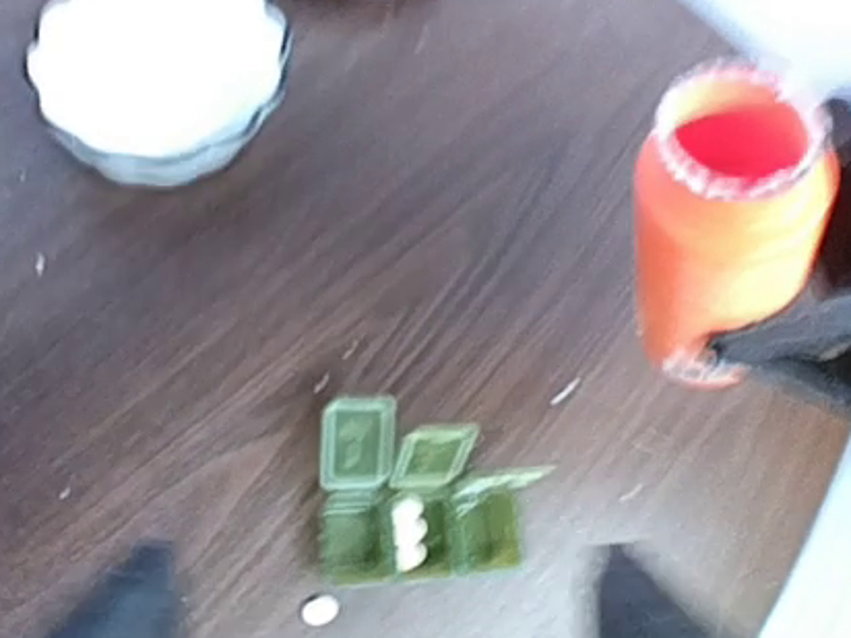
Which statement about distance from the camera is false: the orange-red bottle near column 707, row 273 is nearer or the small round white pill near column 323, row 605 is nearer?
The small round white pill is nearer
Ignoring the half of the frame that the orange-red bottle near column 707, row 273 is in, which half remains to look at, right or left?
Left
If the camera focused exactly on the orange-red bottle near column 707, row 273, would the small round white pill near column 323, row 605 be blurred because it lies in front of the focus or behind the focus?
Behind the focus
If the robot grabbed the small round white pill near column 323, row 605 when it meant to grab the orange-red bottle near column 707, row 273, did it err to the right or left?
Left
